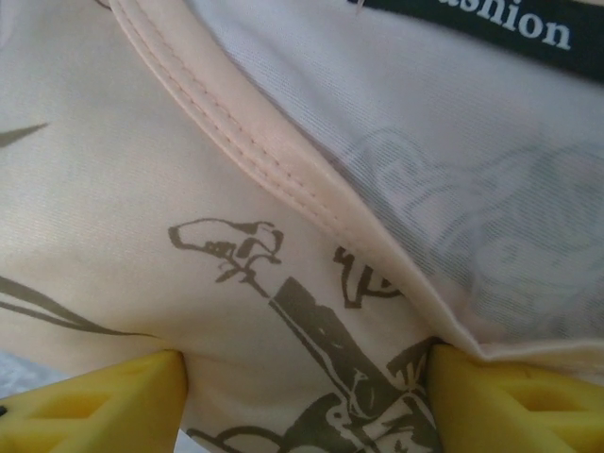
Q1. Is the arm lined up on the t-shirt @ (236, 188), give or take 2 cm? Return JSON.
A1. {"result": false}

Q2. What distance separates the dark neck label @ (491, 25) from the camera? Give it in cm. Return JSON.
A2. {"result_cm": 9.4}

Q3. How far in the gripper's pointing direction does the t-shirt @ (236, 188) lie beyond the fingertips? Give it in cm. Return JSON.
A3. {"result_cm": 0.9}

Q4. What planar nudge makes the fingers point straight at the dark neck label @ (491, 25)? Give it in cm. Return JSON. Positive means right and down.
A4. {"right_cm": 4.8, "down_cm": -7.9}

